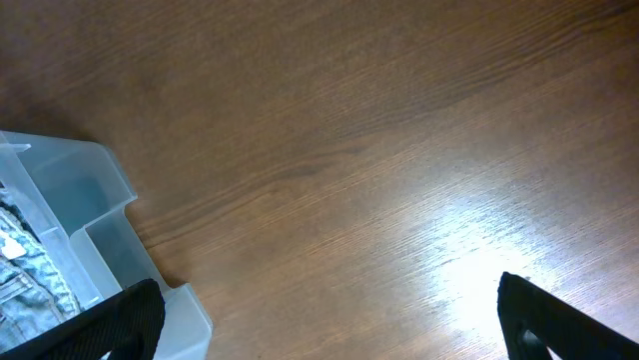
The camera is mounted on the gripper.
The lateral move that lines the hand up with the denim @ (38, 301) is 207 millimetres to the left.
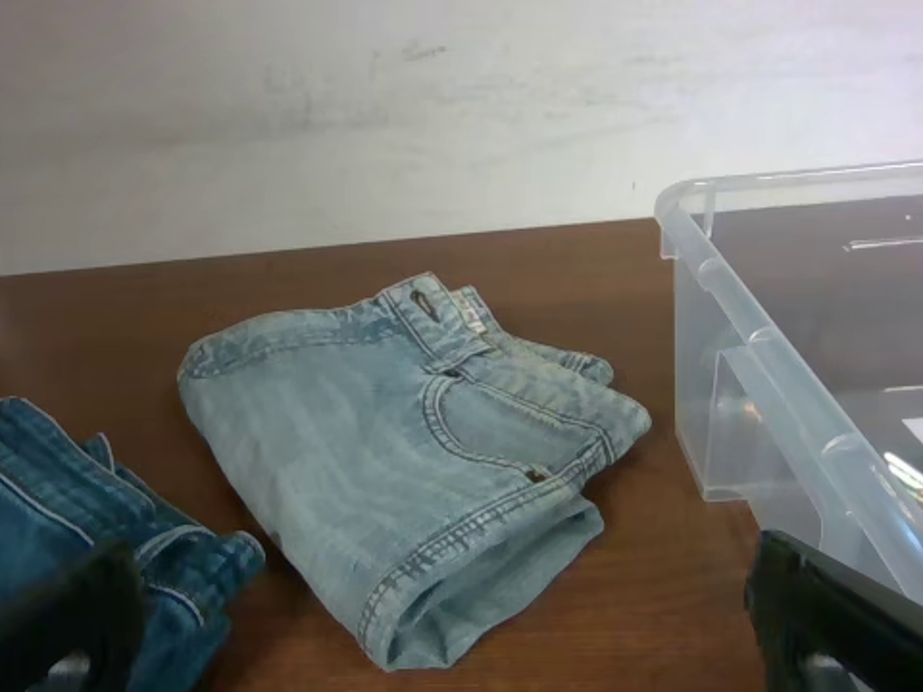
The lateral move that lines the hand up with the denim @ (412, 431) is 20 millimetres to the left.
